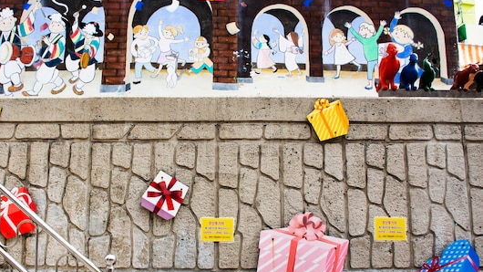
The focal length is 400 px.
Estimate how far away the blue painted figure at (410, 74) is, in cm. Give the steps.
Opposite edges: (412, 53), (411, 90)
True size ≈ 32.0 cm
Apparent size = √((412 − 411)² + (90 − 53)²) = 37 px
Depth = focal length × true size / apparent size = 400 × 32.0 / 37 = 345.9 cm
